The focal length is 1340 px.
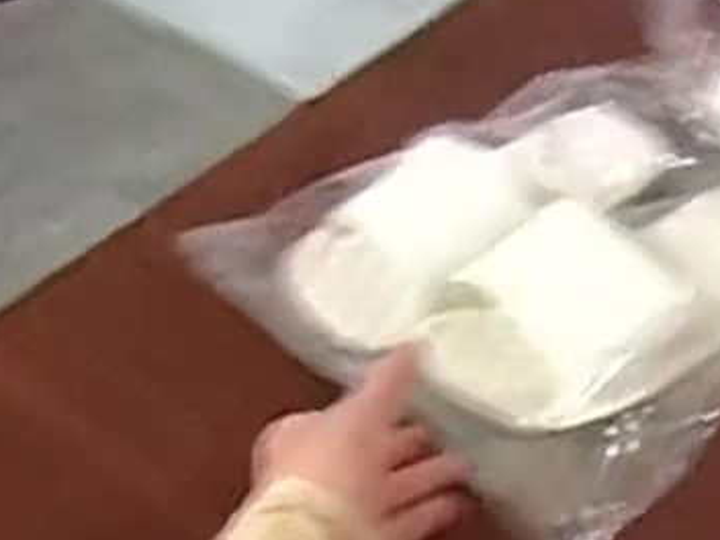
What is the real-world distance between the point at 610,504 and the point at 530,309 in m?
0.127

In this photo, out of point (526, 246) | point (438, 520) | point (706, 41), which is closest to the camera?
point (438, 520)

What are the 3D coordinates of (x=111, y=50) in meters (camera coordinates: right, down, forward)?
(-0.359, -0.321, 2.030)

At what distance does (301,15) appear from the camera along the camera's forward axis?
8.593 ft

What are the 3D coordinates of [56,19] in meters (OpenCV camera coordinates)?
(-0.455, -0.379, 2.117)

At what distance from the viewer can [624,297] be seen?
64.4 centimetres

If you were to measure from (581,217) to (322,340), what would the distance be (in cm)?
14.4

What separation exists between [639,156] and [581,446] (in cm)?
24.0

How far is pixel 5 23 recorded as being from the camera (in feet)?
7.026

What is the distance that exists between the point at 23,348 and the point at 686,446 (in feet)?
1.084

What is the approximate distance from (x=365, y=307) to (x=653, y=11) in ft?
0.729

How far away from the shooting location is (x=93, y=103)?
199.4 cm

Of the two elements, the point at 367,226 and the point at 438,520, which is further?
the point at 367,226

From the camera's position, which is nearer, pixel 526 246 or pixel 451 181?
pixel 526 246

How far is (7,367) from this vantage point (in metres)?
0.681

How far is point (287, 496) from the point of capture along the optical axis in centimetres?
45.9

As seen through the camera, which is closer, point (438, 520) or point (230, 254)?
point (438, 520)

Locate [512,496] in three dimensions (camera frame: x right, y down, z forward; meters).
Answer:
(0.061, 0.091, 0.538)

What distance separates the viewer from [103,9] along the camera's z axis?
207.4 centimetres

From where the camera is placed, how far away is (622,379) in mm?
585

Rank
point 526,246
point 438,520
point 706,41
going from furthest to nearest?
1. point 706,41
2. point 526,246
3. point 438,520

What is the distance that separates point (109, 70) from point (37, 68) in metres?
0.106

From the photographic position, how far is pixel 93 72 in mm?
2023
